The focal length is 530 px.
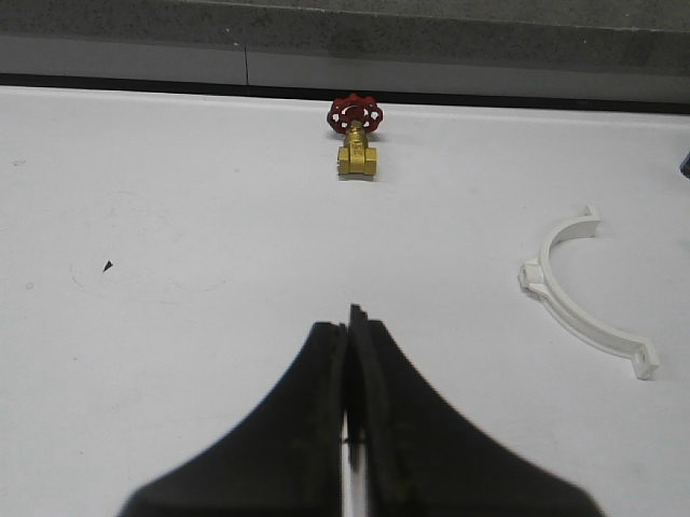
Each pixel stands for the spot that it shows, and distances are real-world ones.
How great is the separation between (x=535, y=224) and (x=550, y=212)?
2.3 centimetres

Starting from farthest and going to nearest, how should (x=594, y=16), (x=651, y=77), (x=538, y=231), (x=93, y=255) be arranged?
1. (x=651, y=77)
2. (x=594, y=16)
3. (x=538, y=231)
4. (x=93, y=255)

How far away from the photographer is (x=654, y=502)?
304 mm

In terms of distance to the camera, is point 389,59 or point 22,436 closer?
point 22,436

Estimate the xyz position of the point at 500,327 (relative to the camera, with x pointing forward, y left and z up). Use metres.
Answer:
(0.378, -0.110, -0.067)

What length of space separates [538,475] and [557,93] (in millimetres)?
573

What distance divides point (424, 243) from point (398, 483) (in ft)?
1.21

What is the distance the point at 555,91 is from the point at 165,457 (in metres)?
0.50

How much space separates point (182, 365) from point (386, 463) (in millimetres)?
297

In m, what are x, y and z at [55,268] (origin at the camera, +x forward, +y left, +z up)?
(0.383, 0.209, -0.025)

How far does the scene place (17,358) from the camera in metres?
0.33

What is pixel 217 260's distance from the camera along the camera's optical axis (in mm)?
401

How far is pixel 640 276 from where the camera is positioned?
0.42 metres

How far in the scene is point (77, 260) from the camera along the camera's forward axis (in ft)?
1.28

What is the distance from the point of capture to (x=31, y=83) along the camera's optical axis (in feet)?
1.75

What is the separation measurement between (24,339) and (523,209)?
1.288 feet

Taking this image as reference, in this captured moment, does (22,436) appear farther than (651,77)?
No

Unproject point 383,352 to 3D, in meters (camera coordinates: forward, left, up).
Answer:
(0.105, -0.007, -0.024)

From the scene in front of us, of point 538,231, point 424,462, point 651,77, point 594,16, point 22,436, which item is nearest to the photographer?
point 424,462

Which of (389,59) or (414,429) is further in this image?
(389,59)

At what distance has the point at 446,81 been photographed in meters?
0.55

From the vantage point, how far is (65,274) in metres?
0.38

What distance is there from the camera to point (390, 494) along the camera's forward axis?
0.06 m
